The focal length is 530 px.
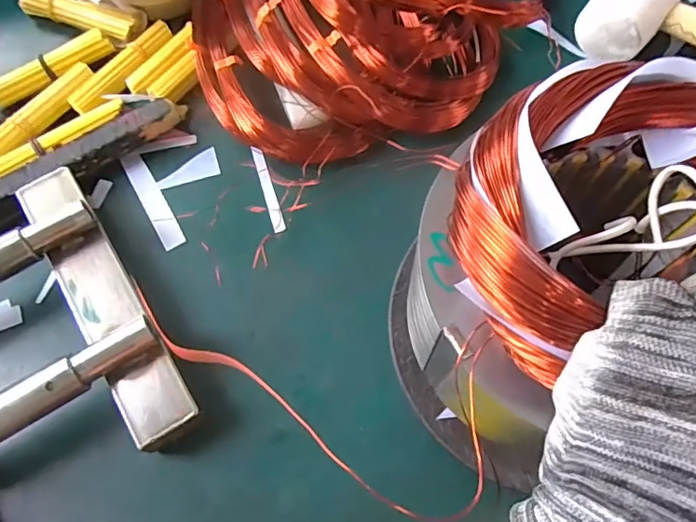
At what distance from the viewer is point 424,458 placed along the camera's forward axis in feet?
1.007

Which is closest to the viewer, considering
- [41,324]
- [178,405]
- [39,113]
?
[178,405]

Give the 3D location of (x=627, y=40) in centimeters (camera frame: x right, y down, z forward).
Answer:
(20.4, -16.1, 38.3)

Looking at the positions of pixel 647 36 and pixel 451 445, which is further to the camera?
pixel 647 36

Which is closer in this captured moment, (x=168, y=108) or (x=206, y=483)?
(x=206, y=483)

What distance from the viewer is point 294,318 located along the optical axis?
1.156 feet

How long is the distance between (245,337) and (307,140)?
149 mm

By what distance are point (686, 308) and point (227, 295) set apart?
0.873ft

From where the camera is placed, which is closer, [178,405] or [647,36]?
[178,405]

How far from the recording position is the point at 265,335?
343 millimetres

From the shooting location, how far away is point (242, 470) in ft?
1.030

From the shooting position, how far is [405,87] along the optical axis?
39.6cm

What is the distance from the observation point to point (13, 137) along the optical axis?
1.302 feet

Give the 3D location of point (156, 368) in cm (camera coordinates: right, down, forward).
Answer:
(-11.2, 6.3, 31.4)

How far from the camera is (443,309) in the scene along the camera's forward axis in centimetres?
21.4

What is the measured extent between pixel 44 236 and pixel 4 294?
62 millimetres

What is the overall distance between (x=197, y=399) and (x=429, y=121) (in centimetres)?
25.5

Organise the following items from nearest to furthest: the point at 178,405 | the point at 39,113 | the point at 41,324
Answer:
the point at 178,405
the point at 41,324
the point at 39,113

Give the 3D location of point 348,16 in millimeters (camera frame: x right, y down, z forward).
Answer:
(1, -179, 388)

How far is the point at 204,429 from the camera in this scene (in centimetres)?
32.1

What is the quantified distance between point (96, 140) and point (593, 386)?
0.363 m

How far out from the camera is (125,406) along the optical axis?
11.89 inches

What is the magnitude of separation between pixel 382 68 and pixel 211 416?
0.879 ft
